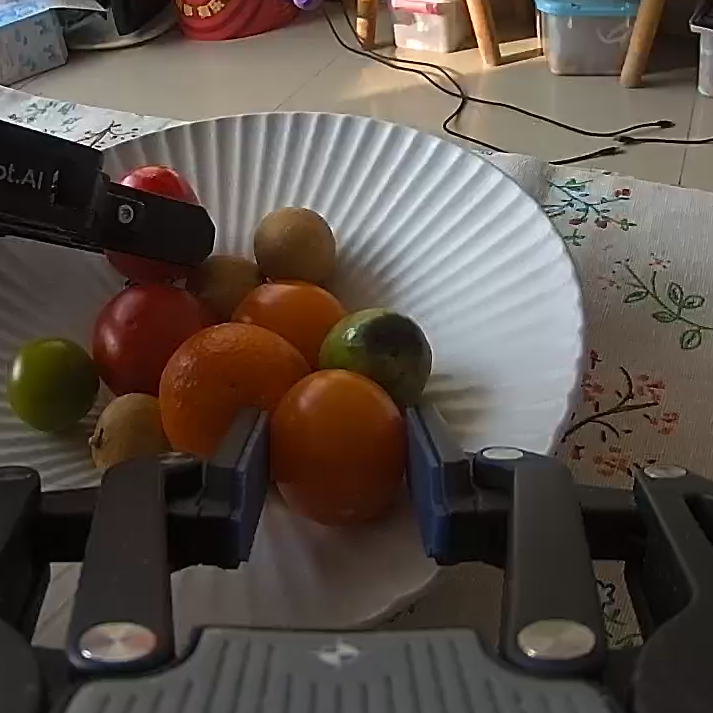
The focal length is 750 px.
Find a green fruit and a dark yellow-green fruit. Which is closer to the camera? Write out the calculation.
Green fruit: pixel (382, 346), depth ≈ 17.5 cm
Dark yellow-green fruit: pixel (293, 242), depth ≈ 22.8 cm
Comparison: 17.5 < 22.8
Answer: green fruit
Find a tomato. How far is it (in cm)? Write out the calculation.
Pixel: (143, 323)
Endpoints: (104, 381), (178, 288)
Apparent size = √((178 − 104)² + (381 − 288)²) = 119 px
Real size ≈ 3.4 cm
Distance from the camera = focal length × real size / apparent size = 750 × 3.4 / 119 = 21.4 cm
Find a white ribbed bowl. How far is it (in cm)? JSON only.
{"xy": [438, 237], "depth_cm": 23.0}
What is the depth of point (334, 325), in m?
0.189
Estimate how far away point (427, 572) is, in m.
0.132
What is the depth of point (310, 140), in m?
0.267
